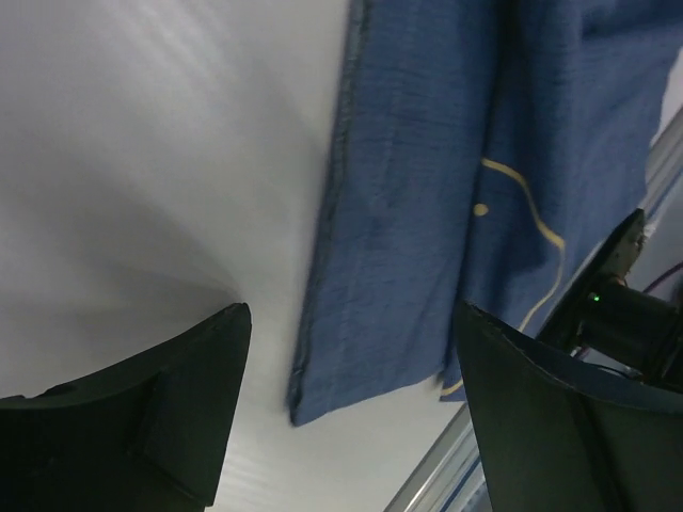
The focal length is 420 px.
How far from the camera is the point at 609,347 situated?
1.128 feet

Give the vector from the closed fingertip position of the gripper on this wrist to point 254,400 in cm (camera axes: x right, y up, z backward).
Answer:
(-3.7, -3.7, -1.3)

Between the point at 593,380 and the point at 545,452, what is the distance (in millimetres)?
16

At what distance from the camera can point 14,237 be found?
0.09m

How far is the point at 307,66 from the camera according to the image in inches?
4.80

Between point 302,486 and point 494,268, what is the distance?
0.494ft

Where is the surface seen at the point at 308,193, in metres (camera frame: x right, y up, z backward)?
(-0.013, 0.021, -0.139)

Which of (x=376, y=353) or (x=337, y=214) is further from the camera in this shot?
(x=376, y=353)

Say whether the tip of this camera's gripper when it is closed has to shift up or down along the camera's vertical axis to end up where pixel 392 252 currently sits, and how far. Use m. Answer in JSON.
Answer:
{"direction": "up", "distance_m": 0.021}

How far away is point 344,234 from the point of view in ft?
0.51

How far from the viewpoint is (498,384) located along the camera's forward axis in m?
0.10

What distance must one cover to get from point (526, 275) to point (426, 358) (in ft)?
0.23

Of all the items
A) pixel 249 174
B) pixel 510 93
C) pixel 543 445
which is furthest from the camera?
pixel 510 93

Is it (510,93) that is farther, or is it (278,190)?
(510,93)

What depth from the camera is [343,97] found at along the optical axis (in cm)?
13.3

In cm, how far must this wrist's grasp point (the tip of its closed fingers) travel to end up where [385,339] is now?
6.0

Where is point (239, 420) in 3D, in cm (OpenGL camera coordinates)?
(-4.2, -6.4, -16.2)

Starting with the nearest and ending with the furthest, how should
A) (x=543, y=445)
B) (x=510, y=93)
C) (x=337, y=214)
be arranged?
(x=543, y=445) < (x=337, y=214) < (x=510, y=93)

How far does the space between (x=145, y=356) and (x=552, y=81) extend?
0.587 feet

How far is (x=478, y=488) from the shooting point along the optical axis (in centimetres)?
38.8

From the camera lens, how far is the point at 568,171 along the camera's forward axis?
0.19 metres

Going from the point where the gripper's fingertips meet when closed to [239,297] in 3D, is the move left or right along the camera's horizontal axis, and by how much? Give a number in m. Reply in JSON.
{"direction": "left", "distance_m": 0.037}

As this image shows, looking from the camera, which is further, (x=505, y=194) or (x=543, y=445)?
(x=505, y=194)

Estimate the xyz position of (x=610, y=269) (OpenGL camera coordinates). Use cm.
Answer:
(24.2, -1.2, -37.8)

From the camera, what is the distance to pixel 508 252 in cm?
21.4

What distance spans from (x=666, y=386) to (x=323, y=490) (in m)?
0.26

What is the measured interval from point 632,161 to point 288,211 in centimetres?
30.8
